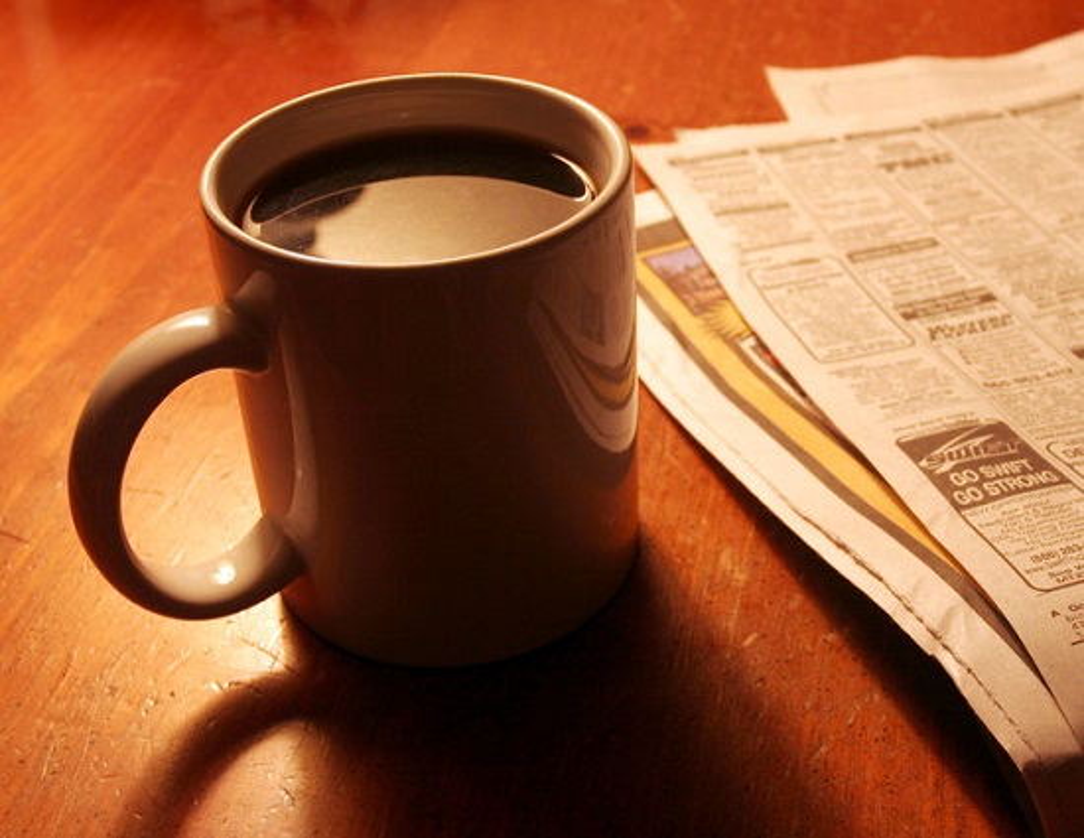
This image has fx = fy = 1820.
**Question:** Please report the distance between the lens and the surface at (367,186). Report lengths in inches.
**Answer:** 15.4

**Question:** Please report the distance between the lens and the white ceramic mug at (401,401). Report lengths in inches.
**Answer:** 13.5

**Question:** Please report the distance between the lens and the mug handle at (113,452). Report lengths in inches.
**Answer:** 13.6

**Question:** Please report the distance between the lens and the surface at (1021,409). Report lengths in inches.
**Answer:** 17.2

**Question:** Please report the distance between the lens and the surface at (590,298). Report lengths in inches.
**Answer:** 13.8

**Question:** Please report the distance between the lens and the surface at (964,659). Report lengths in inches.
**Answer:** 14.6

